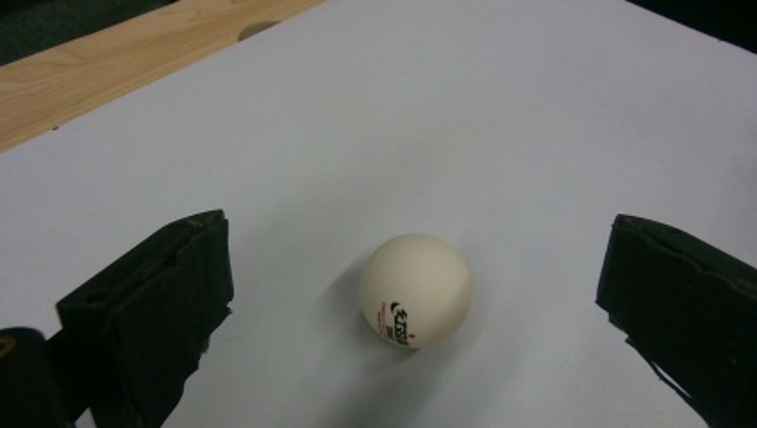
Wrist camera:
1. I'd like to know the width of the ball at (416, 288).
1.5 in
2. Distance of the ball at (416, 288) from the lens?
4.8 in
